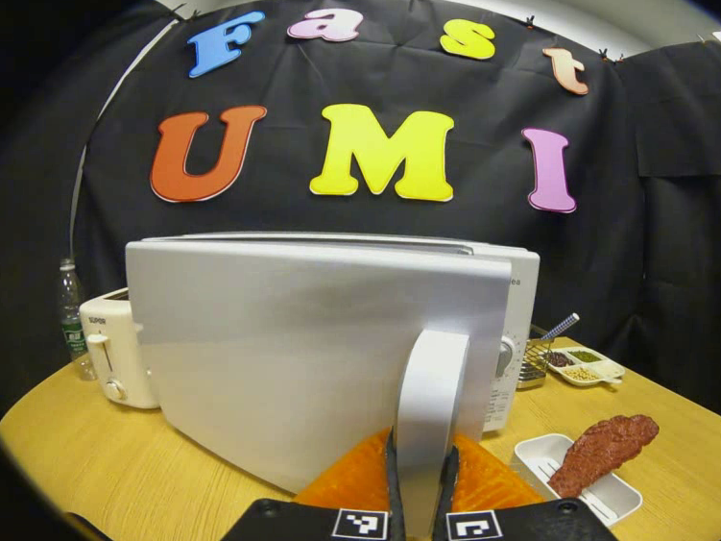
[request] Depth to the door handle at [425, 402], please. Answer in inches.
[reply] 3.8
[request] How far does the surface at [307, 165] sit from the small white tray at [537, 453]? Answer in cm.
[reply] 72.7
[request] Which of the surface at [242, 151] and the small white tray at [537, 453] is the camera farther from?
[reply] surface at [242, 151]
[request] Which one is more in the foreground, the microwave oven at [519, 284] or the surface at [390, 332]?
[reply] surface at [390, 332]
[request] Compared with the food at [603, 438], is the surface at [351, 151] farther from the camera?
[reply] Yes
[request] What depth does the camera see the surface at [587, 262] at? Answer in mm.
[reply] 688
